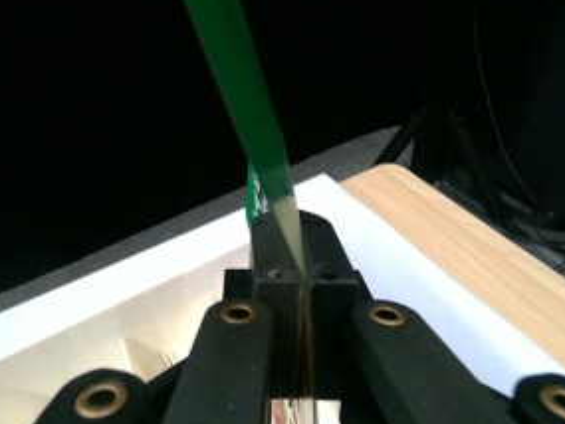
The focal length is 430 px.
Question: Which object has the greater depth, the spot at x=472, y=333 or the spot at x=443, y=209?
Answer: the spot at x=443, y=209

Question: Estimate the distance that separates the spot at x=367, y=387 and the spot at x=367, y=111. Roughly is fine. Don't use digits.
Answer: one hundred thirty-one centimetres

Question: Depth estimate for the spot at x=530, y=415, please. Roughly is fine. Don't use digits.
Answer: six centimetres

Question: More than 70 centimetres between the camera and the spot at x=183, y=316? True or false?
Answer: false

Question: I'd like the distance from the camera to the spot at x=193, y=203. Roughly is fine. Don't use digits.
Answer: one hundred sixteen centimetres

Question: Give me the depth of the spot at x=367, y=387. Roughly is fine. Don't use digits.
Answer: seven centimetres

